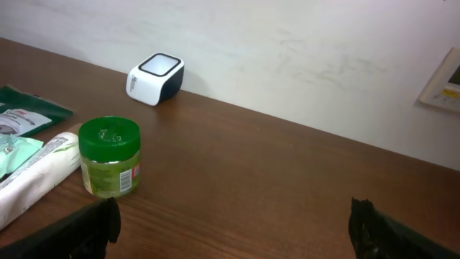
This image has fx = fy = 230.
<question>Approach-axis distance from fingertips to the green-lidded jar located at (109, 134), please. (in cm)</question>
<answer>Approximately 16.7 centimeters.</answer>
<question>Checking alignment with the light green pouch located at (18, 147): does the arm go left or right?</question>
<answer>Left.</answer>
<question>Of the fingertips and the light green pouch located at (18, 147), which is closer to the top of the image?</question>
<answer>The light green pouch located at (18, 147) is closer to the top edge than the fingertips.</answer>
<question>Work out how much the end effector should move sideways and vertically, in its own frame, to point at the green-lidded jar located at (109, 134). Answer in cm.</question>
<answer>Move the gripper 13.7 centimeters to the left and 4.5 centimeters down.</answer>
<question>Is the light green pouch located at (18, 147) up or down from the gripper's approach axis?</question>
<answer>The gripper should go down.</answer>
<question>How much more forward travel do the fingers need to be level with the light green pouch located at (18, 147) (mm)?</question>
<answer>The light green pouch located at (18, 147): 163 millimeters.</answer>
